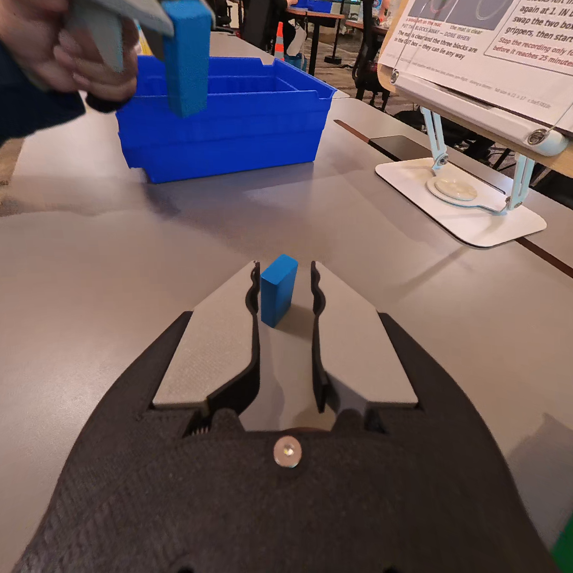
Distance (the blue bin seen at x=223, y=149, the white instruction stand seen at x=458, y=210) (metres): 0.349
camera range to the blue bin seen at x=223, y=149 (metres): 0.337
closer to camera (point x=251, y=273 vs the white instruction stand seen at x=458, y=210): point x=251, y=273
closest to lens, point x=363, y=414 or point x=187, y=296: point x=363, y=414
point x=520, y=226 behind point x=189, y=292 (depth) (metres): 0.110
true distance the grey table seen at x=124, y=278 to point x=251, y=273 (metres): 0.178
range point x=520, y=226 to point x=189, y=292 (metres): 0.445
